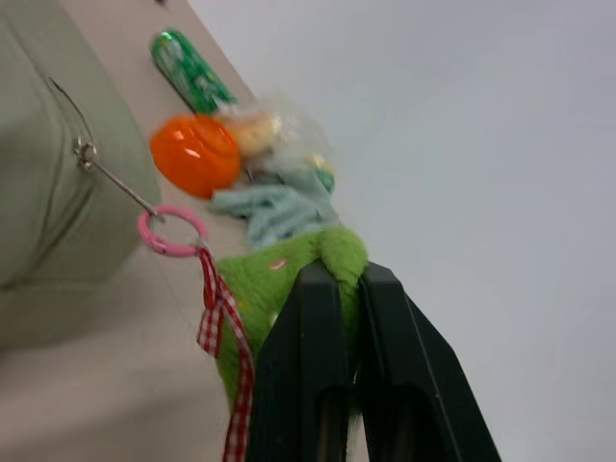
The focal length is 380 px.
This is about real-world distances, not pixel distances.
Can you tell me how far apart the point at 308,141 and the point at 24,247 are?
405mm

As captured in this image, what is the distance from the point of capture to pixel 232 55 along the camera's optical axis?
0.712m

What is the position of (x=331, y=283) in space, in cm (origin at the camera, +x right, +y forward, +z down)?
(0.5, 7.6, 1.1)

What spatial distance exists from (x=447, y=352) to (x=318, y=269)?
0.032 metres

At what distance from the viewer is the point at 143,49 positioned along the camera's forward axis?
1.754ft

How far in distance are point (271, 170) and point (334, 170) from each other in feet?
0.646

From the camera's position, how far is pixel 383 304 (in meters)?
0.072

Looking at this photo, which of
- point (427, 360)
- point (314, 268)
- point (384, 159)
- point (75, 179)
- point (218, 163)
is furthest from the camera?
point (384, 159)

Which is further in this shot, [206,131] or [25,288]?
[206,131]

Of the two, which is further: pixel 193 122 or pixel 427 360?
pixel 193 122

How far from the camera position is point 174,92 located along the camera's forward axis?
52.2 cm

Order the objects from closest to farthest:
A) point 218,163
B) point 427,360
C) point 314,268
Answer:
1. point 427,360
2. point 314,268
3. point 218,163

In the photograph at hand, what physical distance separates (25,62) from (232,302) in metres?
0.124

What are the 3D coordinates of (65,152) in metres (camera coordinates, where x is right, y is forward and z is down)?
(-0.090, 0.140, -0.029)

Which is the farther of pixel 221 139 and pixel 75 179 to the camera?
pixel 221 139

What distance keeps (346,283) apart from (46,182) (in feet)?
0.396

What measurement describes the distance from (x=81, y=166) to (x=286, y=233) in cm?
33.7

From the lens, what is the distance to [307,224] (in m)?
0.515

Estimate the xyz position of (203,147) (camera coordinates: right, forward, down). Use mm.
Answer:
(-113, 424, -93)

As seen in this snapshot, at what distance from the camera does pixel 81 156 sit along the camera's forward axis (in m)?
0.145

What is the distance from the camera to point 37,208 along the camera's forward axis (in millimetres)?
137

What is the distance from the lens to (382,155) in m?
0.622

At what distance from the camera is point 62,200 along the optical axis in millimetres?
144
